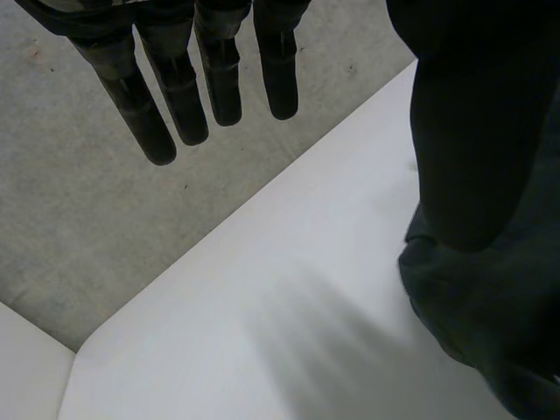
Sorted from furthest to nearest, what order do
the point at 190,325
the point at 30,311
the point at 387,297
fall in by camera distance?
the point at 30,311
the point at 190,325
the point at 387,297

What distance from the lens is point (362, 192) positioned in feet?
1.489

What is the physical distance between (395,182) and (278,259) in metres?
0.177

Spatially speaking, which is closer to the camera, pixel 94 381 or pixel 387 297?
pixel 387 297

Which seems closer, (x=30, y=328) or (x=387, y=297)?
(x=387, y=297)

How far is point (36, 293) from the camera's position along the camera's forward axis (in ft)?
1.960

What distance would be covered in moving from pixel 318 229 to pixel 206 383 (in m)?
0.220

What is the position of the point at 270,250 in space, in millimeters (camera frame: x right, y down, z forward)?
(-14, 52, 476)

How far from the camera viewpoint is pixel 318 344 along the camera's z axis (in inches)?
11.81

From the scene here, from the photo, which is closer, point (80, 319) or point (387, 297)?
point (387, 297)

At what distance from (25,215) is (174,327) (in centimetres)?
33.2

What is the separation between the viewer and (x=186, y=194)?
657 millimetres

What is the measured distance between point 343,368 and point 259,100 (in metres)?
0.533

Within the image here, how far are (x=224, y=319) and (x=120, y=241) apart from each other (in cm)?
32.6

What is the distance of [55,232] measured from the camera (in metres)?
0.587

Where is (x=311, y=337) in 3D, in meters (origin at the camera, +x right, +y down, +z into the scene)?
(0.028, 0.113, 0.311)

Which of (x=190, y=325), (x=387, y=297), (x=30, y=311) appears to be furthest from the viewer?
(x=30, y=311)

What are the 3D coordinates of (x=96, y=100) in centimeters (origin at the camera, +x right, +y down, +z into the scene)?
(-30.5, -18.7, 56.5)

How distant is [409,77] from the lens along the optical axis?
69.9cm

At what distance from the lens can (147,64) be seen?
0.580m

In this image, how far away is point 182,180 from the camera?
0.647 m

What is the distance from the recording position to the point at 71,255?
605 millimetres

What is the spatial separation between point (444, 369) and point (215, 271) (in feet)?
1.210
